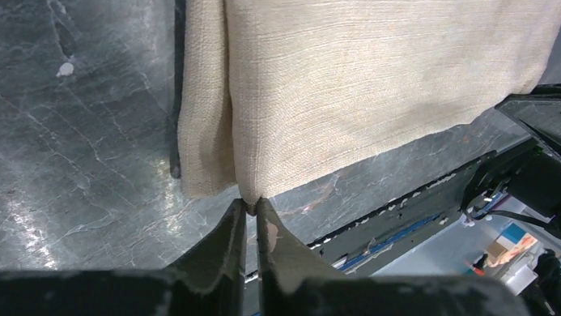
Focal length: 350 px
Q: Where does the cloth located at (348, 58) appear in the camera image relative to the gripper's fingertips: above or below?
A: above
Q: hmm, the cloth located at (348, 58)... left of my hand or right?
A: right
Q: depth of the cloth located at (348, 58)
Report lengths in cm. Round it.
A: 15
